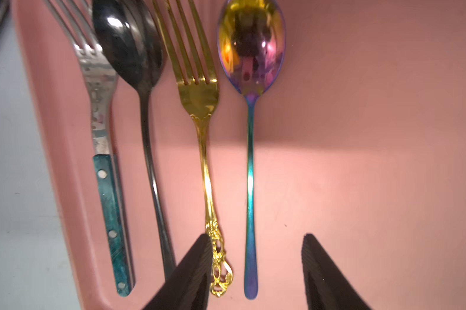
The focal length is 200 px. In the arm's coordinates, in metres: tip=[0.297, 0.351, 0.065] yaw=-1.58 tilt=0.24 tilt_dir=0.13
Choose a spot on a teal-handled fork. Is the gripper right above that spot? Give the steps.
Teal-handled fork: at (100, 109)
Spot straight below the gripper: (259, 188)
Error right in the image ≈ -0.109 m
Error up in the image ≈ 0.054 m
Image right, in the arm's axes = (cos(yaw), sin(yaw)) = (cos(-1.58), sin(-1.58)) = (-0.009, -1.000)
Image up, in the arm's axes = (-sin(yaw), cos(yaw)) = (1.000, -0.009)
Move = error right × image right + error up × image up = -0.109 × (-0.009, -1.000) + 0.054 × (1.000, -0.009) = (0.055, 0.109) m
New position = tip + move = (0.297, 0.351) + (0.055, 0.109) = (0.352, 0.460) m
Length of the move = √(0.055² + 0.109²) = 0.122 m
Lined up (within 0.02 m)? 0.122 ≥ 0.02, so no
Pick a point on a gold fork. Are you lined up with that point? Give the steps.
Gold fork: at (200, 103)
Spot straight below the gripper: (259, 188)
Error right in the image ≈ -0.040 m
Error up in the image ≈ 0.059 m
Image right, in the arm's axes = (cos(yaw), sin(yaw)) = (cos(-1.58), sin(-1.58)) = (-0.009, -1.000)
Image up, in the arm's axes = (-sin(yaw), cos(yaw)) = (1.000, -0.009)
Move = error right × image right + error up × image up = -0.040 × (-0.009, -1.000) + 0.059 × (1.000, -0.009) = (0.059, 0.039) m
New position = tip + move = (0.297, 0.351) + (0.059, 0.039) = (0.356, 0.390) m
Length of the move = √(0.059² + 0.039²) = 0.071 m
Lined up (within 0.02 m)? 0.071 ≥ 0.02, so no
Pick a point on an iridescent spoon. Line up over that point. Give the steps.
Iridescent spoon: at (250, 171)
Spot straight below the gripper: (259, 188)
Error right in the image ≈ -0.007 m
Error up in the image ≈ 0.013 m
Image right, in the arm's axes = (cos(yaw), sin(yaw)) = (cos(-1.58), sin(-1.58)) = (-0.009, -1.000)
Image up, in the arm's axes = (-sin(yaw), cos(yaw)) = (1.000, -0.009)
Move = error right × image right + error up × image up = -0.007 × (-0.009, -1.000) + 0.013 × (1.000, -0.009) = (0.013, 0.007) m
New position = tip + move = (0.297, 0.351) + (0.013, 0.007) = (0.310, 0.358) m
Length of the move = √(0.013² + 0.007²) = 0.015 m
Lined up already (within 0.02 m)? 0.015 < 0.02, so yes
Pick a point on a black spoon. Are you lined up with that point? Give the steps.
Black spoon: at (129, 36)
Spot straight below the gripper: (259, 188)
Error right in the image ≈ -0.075 m
Error up in the image ≈ 0.094 m
Image right, in the arm's axes = (cos(yaw), sin(yaw)) = (cos(-1.58), sin(-1.58)) = (-0.009, -1.000)
Image up, in the arm's axes = (-sin(yaw), cos(yaw)) = (1.000, -0.009)
Move = error right × image right + error up × image up = -0.075 × (-0.009, -1.000) + 0.094 × (1.000, -0.009) = (0.095, 0.074) m
New position = tip + move = (0.297, 0.351) + (0.095, 0.074) = (0.392, 0.425) m
Length of the move = √(0.095² + 0.074²) = 0.120 m
Lined up (within 0.02 m)? 0.120 ≥ 0.02, so no
